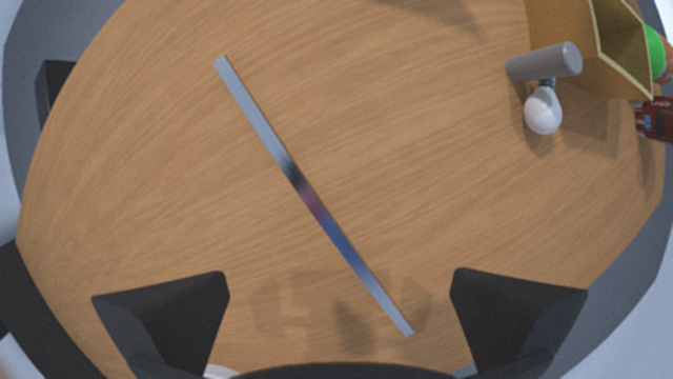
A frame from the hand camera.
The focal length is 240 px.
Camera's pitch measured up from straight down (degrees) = 16
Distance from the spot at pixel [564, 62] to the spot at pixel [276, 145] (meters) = 0.183
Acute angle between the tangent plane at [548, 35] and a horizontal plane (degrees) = 90
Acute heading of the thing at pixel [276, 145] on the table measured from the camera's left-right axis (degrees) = 57
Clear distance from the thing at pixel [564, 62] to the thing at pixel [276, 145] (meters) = 0.166
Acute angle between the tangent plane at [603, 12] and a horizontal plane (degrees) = 90
